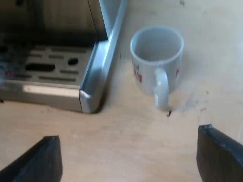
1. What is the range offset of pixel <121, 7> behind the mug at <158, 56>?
about 6.5 cm
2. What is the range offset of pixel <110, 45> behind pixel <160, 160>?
about 7.3 cm
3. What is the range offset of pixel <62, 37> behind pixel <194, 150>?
about 8.3 cm
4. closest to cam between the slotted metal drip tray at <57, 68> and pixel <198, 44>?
the slotted metal drip tray at <57, 68>
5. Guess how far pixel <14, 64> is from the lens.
about 41.3 cm
